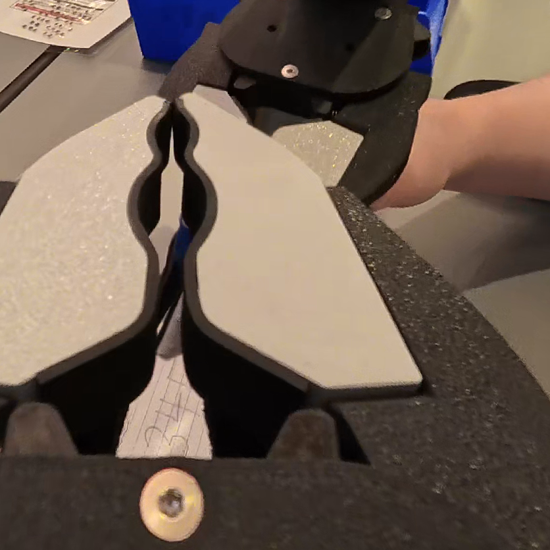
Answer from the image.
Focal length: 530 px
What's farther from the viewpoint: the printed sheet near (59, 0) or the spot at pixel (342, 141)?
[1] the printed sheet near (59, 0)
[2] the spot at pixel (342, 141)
[1] the printed sheet near (59, 0)
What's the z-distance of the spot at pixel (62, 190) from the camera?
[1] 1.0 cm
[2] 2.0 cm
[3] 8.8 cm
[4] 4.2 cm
[3] 8.8 cm
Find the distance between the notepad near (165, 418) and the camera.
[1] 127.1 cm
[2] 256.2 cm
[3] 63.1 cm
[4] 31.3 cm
[4] 31.3 cm
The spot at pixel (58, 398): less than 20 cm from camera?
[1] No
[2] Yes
[2] Yes
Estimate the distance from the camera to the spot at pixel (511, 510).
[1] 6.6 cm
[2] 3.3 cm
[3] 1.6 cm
[1] 6.6 cm
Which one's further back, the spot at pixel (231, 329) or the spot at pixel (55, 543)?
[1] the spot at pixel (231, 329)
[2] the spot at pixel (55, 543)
[1] the spot at pixel (231, 329)
